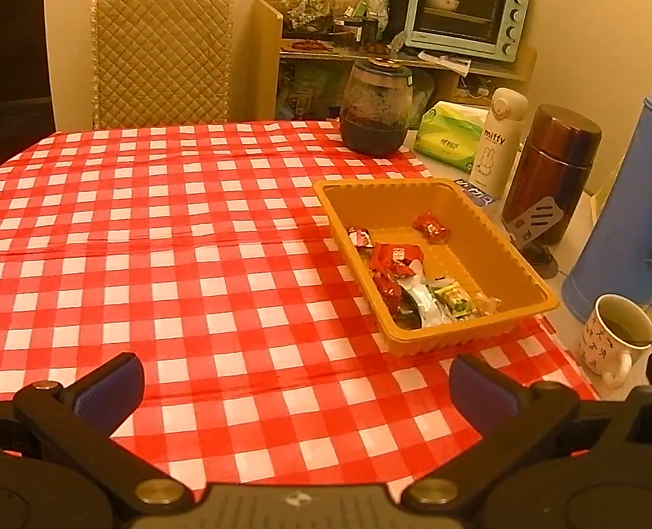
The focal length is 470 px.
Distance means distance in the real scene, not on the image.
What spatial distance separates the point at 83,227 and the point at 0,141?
2409 millimetres

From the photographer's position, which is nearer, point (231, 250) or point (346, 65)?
point (231, 250)

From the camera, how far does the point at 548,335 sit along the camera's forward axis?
0.518m

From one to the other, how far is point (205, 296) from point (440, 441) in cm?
28.6

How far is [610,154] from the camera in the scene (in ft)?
3.769

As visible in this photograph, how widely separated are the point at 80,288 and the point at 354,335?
30.9 cm

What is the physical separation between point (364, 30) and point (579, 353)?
46.70 inches

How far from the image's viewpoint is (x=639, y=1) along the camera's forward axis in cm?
90.6

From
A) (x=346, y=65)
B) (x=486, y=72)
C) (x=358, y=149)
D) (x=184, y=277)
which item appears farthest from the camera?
(x=346, y=65)

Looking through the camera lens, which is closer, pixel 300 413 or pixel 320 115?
pixel 300 413

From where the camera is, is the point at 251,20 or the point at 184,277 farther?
the point at 251,20

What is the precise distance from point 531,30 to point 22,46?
3004 millimetres

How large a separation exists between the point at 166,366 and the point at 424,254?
0.357 m

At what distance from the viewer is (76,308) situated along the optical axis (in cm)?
45.0

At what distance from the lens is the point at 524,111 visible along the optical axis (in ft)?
2.215

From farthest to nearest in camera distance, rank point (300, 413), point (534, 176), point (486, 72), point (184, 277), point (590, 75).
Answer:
point (486, 72), point (590, 75), point (534, 176), point (184, 277), point (300, 413)

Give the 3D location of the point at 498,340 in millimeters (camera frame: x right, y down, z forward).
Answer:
(196, 87, 503)

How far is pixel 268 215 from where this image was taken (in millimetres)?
633

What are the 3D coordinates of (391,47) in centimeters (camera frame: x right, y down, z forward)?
(21.8, -68.7, 137.3)

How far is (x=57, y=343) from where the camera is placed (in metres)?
0.412

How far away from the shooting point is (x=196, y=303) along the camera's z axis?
48.8 cm

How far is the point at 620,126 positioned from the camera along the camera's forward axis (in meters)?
1.094

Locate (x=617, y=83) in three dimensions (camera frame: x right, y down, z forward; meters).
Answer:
(0.836, -0.498, 1.068)
